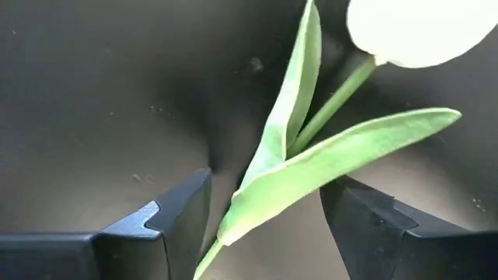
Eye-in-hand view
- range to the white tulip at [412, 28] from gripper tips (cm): 7.2
